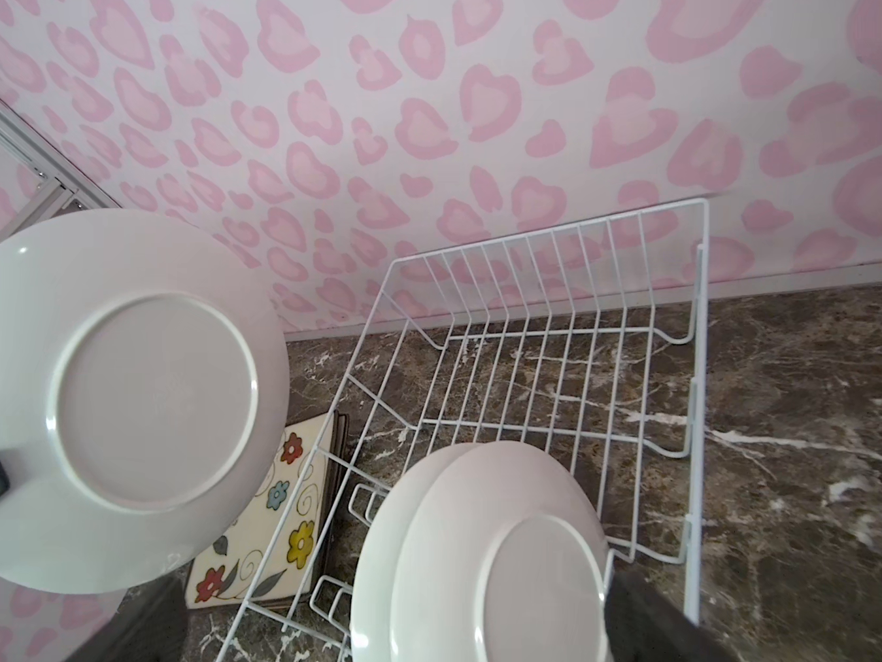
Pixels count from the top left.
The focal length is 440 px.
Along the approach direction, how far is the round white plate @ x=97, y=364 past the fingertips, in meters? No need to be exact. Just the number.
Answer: 0.12
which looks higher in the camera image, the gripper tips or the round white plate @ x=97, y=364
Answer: the round white plate @ x=97, y=364
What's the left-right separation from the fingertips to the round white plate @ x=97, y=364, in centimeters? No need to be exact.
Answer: left by 14
